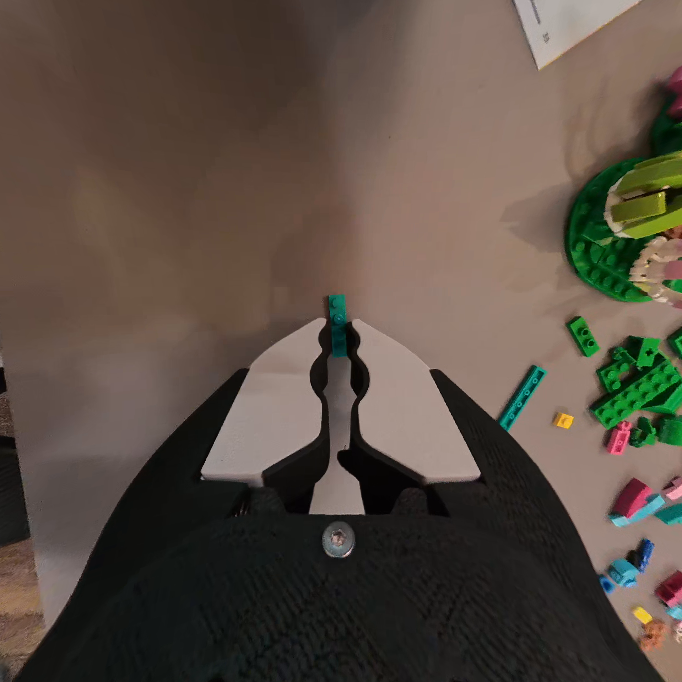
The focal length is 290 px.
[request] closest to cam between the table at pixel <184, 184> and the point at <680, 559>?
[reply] the table at pixel <184, 184>
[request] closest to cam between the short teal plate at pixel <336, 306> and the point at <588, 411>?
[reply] the short teal plate at pixel <336, 306>
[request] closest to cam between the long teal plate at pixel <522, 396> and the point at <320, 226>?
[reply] the point at <320, 226>
